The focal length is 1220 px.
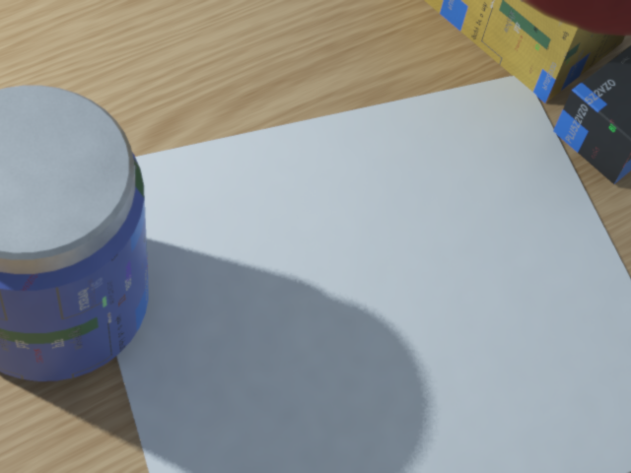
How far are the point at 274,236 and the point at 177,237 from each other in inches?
1.87

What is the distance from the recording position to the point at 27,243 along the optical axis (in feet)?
1.508

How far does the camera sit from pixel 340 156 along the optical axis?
2.069 ft

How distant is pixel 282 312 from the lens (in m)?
0.581

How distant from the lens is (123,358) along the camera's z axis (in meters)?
0.561

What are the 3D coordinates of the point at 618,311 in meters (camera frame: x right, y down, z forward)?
(0.150, 0.037, 0.599)

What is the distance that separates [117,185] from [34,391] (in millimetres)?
126

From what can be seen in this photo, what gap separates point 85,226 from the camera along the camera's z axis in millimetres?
466

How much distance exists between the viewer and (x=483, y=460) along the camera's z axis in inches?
21.76

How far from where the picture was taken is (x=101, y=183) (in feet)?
1.563

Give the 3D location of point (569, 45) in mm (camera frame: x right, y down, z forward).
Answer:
(130, -98, 621)

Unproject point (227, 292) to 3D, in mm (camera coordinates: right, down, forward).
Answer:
(-42, 27, 584)

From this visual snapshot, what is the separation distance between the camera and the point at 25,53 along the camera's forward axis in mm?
646

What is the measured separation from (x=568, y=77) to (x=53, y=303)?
31.9 cm

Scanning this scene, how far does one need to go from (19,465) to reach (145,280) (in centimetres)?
9.7

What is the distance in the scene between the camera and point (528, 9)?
62.8 centimetres
